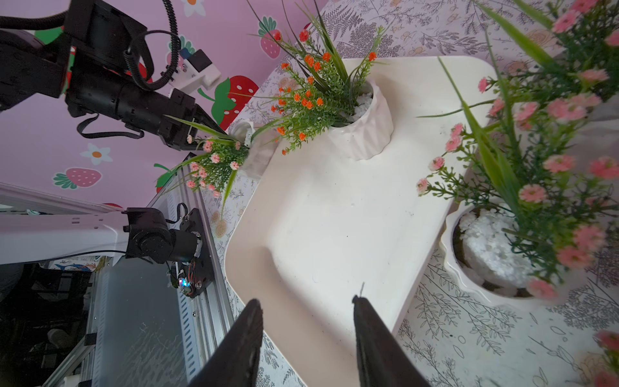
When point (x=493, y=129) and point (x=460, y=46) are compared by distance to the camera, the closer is point (x=493, y=129).
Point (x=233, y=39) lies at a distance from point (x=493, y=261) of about 66 cm.
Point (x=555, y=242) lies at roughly 10 cm from the camera.
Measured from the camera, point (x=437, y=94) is 29 cm away.
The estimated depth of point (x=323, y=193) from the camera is 37 cm.
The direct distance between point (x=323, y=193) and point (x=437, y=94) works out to 21 cm.
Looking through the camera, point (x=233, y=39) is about 56 cm away.
